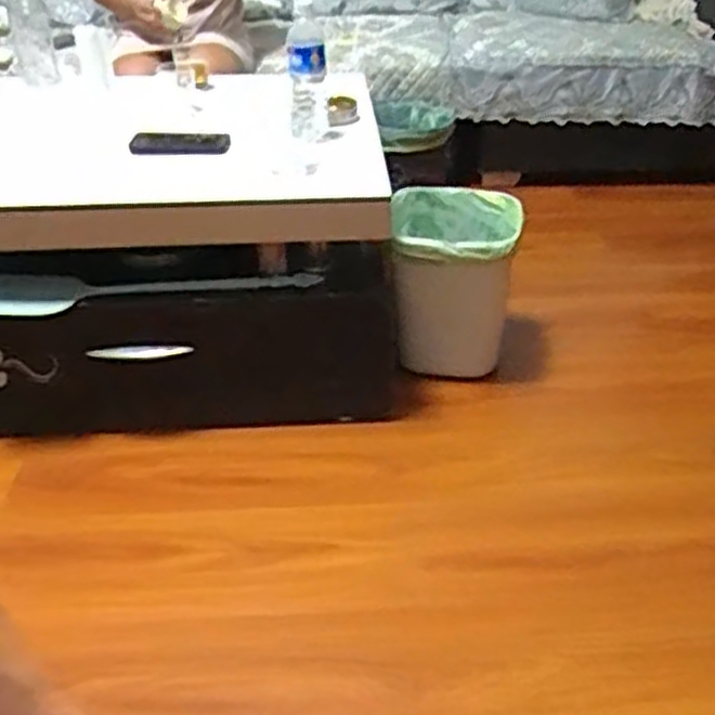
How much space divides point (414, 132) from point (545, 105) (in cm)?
32.9

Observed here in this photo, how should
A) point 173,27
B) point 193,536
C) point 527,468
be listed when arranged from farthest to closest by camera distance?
point 173,27 > point 527,468 > point 193,536

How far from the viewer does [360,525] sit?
1221mm

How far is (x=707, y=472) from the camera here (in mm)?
1284

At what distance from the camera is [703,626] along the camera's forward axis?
104.1 centimetres

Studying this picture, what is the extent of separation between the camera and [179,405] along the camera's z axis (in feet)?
4.380

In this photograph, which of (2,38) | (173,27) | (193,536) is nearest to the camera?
(193,536)

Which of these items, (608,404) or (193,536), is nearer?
(193,536)

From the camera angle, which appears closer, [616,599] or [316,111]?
[616,599]

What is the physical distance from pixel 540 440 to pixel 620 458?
0.134 m

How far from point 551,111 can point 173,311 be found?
45.98 inches

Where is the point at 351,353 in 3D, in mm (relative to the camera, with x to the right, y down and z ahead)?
(-10, -6, 1364)

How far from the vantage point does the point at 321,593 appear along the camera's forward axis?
111.2 cm

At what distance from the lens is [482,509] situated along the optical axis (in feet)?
4.027

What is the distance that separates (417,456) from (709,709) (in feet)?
1.831

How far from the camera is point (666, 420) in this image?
55.33 inches

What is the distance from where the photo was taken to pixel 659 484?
1.260 m

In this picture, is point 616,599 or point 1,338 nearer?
point 616,599

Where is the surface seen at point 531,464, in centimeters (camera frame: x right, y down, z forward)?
(28.4, 17.5, 132.5)

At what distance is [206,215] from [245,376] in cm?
26.5

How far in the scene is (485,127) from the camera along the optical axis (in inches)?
80.64

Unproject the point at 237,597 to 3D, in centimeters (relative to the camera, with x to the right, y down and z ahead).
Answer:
(-16.1, 32.4, 111.0)

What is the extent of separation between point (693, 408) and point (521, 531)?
469mm
